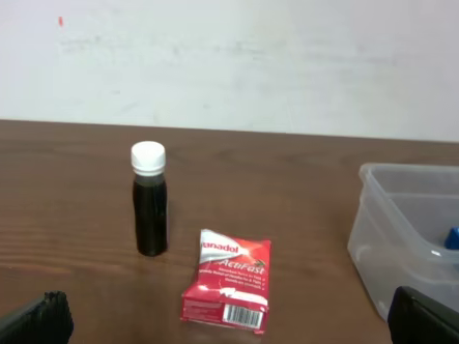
From the camera's view, which side of the white cap seen at (149,160) should I push, left or right, to slide it away from the red Panadol packet seen at (225,298)?

right

If you crop this photo a little at a time from the top edge, which of the white cap seen at (149,160) or the red Panadol packet seen at (225,298) gets cut off first?

the white cap

Exchanging the red Panadol packet seen at (225,298) with the white cap seen at (149,160), does the red Panadol packet seen at (225,298) travel toward the image's right or left side?

left

Reading the picture as a north-up map, is the white cap seen at (149,160) further south than the red Panadol packet seen at (225,298)?

no

